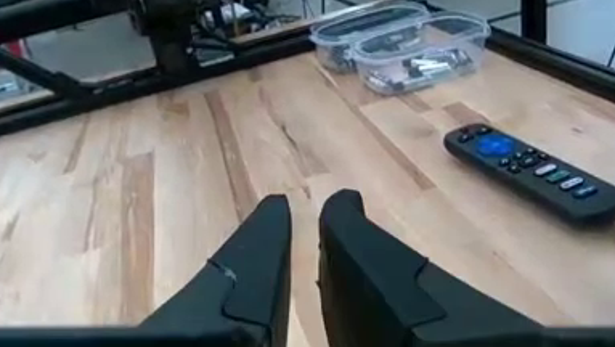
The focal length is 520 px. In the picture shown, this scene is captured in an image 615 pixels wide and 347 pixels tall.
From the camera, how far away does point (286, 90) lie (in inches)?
25.22

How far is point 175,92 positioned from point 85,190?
9.68 inches

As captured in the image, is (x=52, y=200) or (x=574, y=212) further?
(x=52, y=200)

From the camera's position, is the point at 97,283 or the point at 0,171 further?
the point at 0,171

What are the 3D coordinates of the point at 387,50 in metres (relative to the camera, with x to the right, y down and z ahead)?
(0.099, -0.155, 0.657)

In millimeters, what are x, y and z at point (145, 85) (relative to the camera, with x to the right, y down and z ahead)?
(-233, -125, 719)

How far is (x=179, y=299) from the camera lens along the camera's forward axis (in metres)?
0.064

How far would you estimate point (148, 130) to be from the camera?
24.01 inches

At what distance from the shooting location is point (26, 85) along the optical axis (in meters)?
0.764

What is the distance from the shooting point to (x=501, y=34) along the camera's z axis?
62.5cm

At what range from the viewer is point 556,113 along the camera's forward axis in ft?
1.554

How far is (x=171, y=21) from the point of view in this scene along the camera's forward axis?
2.290ft

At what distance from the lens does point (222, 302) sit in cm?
6.2

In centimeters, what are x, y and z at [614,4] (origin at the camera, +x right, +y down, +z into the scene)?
(173.4, -96.9, 306.0)

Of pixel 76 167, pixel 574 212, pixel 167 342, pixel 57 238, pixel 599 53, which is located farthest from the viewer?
pixel 599 53

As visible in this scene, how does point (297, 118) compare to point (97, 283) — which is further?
point (297, 118)

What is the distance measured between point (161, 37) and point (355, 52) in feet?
0.911

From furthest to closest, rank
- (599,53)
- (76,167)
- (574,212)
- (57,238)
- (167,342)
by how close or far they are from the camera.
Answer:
(599,53) > (76,167) > (57,238) > (574,212) > (167,342)

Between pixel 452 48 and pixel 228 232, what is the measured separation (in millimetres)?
360

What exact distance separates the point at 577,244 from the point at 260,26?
0.646 metres

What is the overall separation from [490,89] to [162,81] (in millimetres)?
435

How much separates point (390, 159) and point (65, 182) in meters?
0.337

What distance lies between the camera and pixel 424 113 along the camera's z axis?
0.516m
